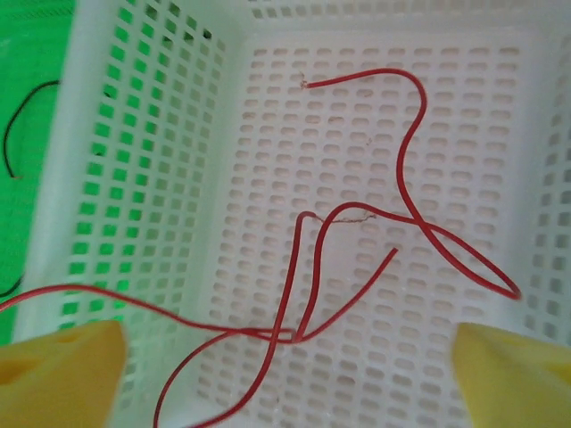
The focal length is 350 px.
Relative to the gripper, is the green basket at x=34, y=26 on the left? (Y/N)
Y.

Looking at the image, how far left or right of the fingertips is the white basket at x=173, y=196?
7.2 cm to the left.

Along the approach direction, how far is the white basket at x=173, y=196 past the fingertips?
13.2 cm.

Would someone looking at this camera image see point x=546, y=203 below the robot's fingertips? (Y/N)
N.

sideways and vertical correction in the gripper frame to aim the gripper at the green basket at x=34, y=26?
23.1 cm to the left; 8.3 cm up.

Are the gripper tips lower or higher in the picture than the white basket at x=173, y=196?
Lower.

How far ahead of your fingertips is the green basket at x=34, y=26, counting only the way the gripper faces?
28.8 cm.

